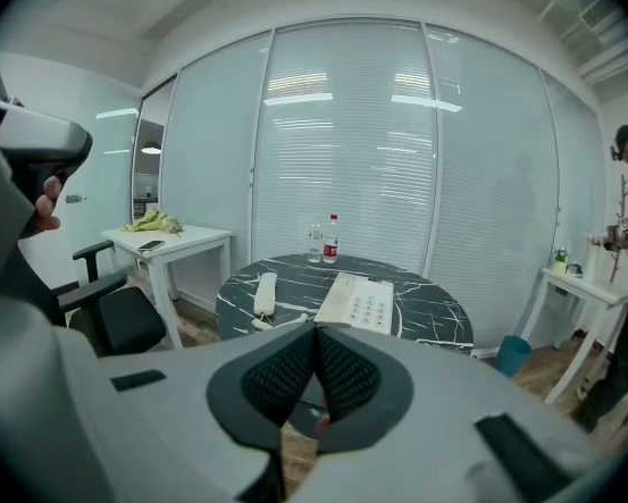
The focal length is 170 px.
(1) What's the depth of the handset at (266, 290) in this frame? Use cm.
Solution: around 43.8 centimetres
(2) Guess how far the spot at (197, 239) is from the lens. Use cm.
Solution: around 83.1 centimetres
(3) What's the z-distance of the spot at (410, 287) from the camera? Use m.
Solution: around 0.590 metres
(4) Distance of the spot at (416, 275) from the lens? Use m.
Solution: around 0.716 metres
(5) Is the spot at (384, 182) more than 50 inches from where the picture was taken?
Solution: nope
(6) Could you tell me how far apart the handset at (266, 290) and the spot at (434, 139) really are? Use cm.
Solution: around 107.3 centimetres
